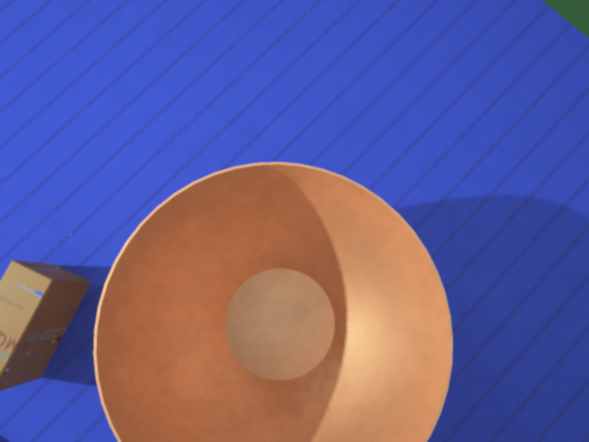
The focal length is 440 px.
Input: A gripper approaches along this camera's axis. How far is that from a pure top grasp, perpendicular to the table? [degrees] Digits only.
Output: 9
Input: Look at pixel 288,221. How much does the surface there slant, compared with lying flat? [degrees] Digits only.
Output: 56
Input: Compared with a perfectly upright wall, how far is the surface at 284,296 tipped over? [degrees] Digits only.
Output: 90
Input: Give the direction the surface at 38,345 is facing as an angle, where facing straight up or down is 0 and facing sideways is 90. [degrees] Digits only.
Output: 90
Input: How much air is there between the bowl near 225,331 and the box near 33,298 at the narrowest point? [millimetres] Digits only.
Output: 55
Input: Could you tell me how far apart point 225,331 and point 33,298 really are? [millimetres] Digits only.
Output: 115
